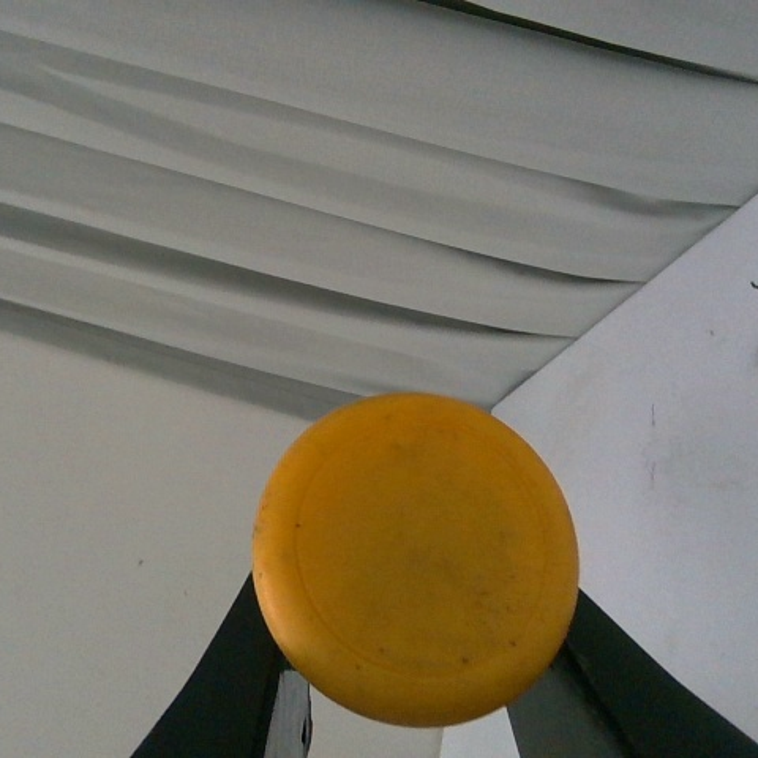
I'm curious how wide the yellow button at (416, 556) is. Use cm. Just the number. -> 3.6
